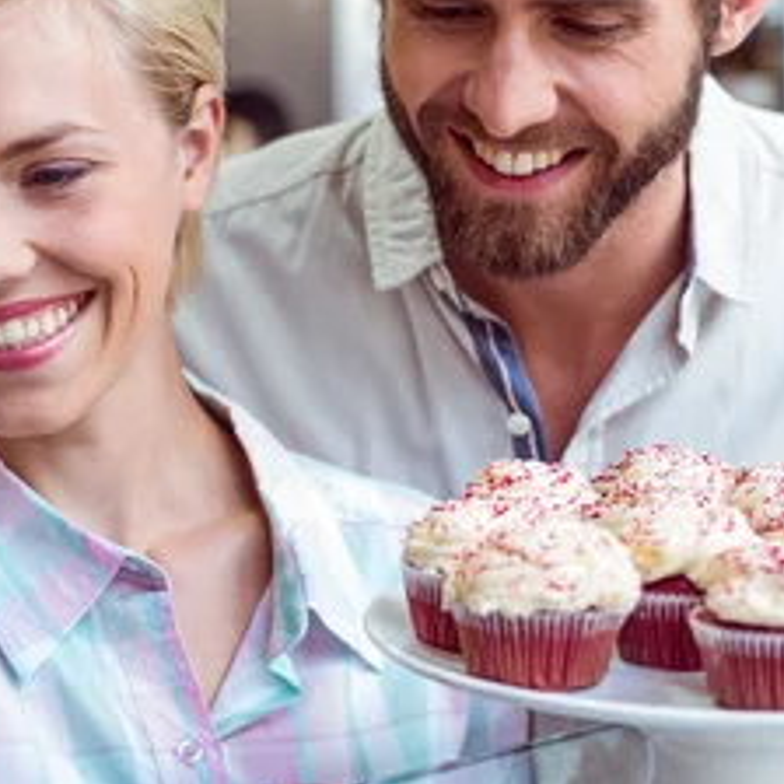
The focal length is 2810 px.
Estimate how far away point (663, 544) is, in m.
1.581
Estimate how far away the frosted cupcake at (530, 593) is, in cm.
146.3
